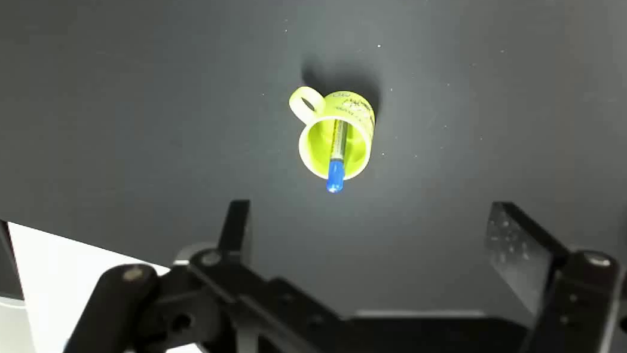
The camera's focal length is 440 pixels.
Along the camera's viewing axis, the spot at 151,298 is 4.1 in out.
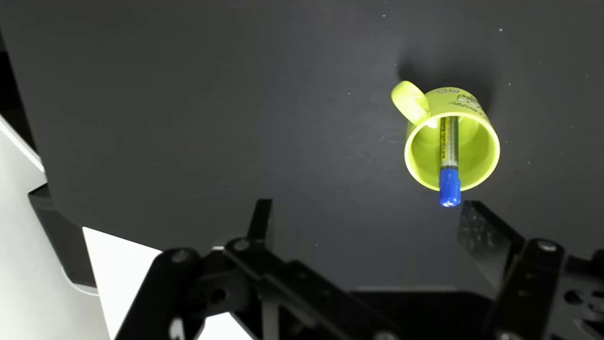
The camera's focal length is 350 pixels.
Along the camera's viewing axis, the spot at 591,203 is 16.7 in out.
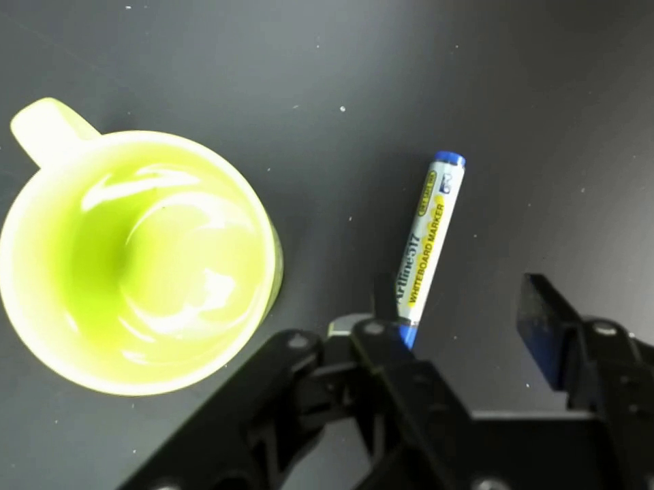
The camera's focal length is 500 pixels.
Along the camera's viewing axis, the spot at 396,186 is 10.8 in out.
